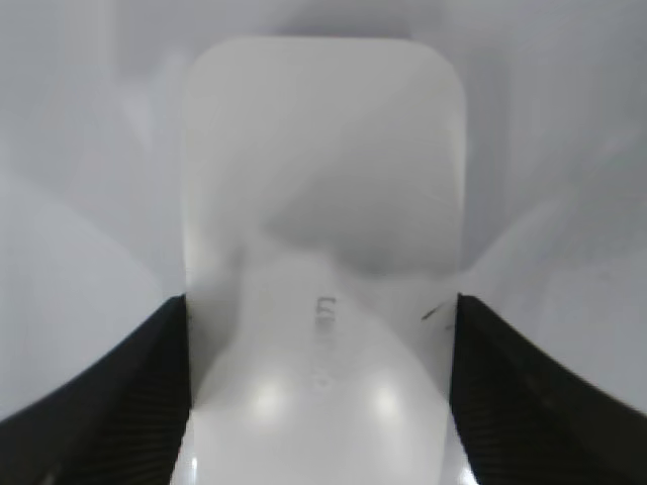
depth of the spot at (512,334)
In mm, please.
The camera is 96 millimeters from the spot at (512,334).

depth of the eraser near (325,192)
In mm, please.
The camera is 103 millimeters from the eraser near (325,192).

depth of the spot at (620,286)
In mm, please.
The camera is 138 millimeters from the spot at (620,286).

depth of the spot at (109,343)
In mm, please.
The camera is 136 millimeters from the spot at (109,343).

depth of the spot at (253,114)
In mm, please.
The camera is 100 millimeters from the spot at (253,114).

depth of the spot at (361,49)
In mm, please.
The camera is 99 millimeters from the spot at (361,49).

